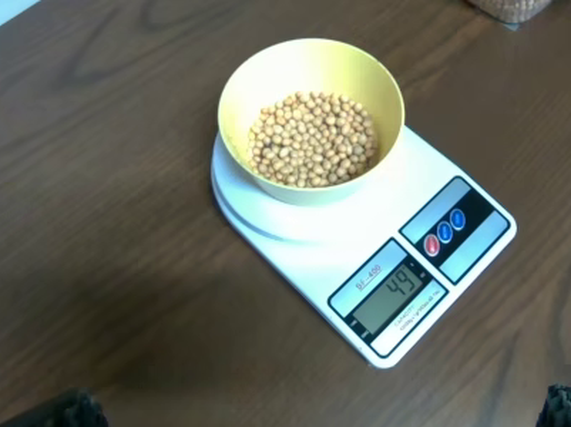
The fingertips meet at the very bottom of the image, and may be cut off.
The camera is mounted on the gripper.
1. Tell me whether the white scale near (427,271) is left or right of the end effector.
Right.
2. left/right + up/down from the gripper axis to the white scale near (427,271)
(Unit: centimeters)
7.2cm right / 7.9cm down.
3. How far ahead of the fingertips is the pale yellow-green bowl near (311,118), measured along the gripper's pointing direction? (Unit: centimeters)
26.9cm.
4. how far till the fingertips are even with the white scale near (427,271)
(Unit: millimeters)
215mm.
